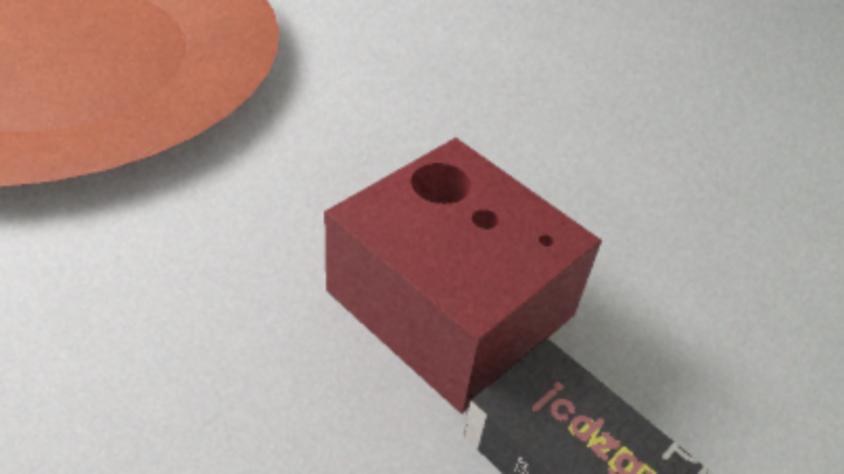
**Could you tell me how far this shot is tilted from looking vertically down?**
44 deg

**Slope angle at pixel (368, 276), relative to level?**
90 deg

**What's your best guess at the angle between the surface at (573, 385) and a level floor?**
0 deg

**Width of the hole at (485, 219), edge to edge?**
1.2 cm

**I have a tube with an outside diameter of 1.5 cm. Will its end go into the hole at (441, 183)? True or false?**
true

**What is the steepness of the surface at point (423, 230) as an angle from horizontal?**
0 deg

